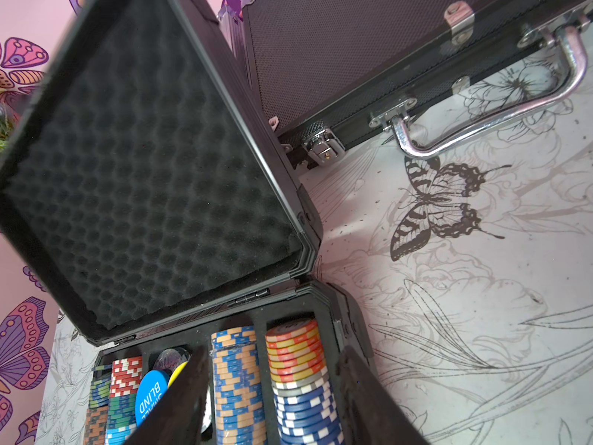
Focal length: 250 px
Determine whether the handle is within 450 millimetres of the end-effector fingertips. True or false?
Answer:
True
